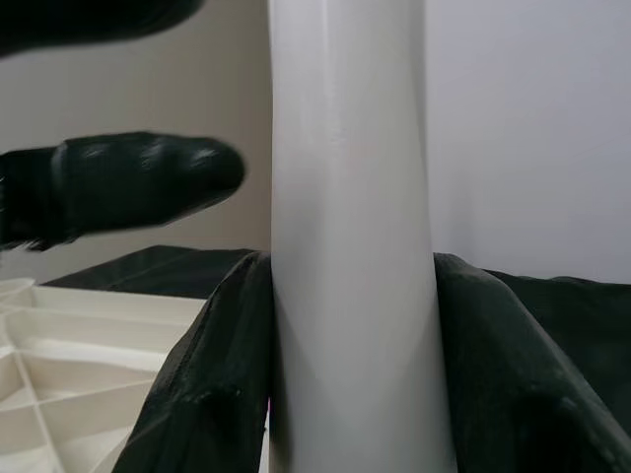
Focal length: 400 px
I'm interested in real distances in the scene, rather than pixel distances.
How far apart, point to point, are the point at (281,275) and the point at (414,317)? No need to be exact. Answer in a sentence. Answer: The estimated distance from the point at (414,317) to the point at (281,275) is 1 inch.
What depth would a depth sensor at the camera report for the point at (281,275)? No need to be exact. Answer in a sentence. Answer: The photo places the point at (281,275) at a depth of 3 inches.
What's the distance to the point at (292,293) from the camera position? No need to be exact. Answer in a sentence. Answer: The z-distance from the camera to the point at (292,293) is 3 inches.
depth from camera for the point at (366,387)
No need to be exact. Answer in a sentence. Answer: The camera depth at the point at (366,387) is 3 inches.
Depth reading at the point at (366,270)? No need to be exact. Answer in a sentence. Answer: The point at (366,270) appears at a camera distance of 3 inches.
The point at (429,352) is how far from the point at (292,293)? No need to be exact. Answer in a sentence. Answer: Taking depth into account, the point at (292,293) and the point at (429,352) are 1 inch apart.
